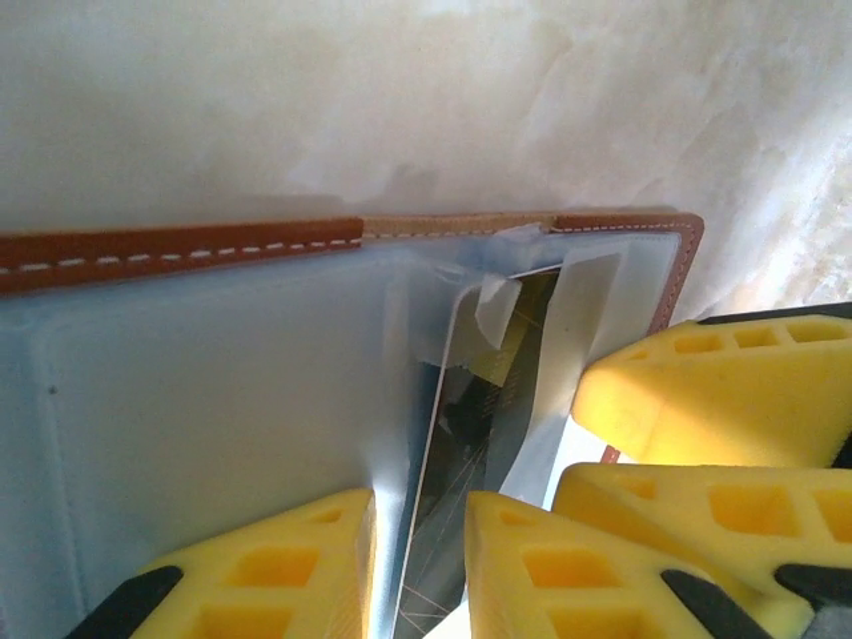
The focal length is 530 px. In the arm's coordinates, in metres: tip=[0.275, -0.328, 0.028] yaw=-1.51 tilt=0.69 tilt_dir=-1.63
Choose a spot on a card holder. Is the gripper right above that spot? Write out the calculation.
Card holder: pixel (181, 406)
Going straight down, the gripper lands at: (400, 494)
Error right in the image ≈ -0.032 m
Error up in the image ≈ 0.036 m
Image right, in the arm's axes = (cos(yaw), sin(yaw)) = (cos(-1.51), sin(-1.51)) = (0.061, -0.998)
Image up, in the arm's axes = (-sin(yaw), cos(yaw)) = (0.998, 0.061)
Move = error right * image right + error up * image up = -0.032 * (0.061, -0.998) + 0.036 * (0.998, 0.061) = (0.034, 0.034) m
New position = tip + move = (0.275, -0.328) + (0.034, 0.034) = (0.309, -0.294) m
Length of the move = sqrt(0.034^2 + 0.034^2) = 0.048 m
Lined up (within 0.02 m)? 0.048 >= 0.02, so no
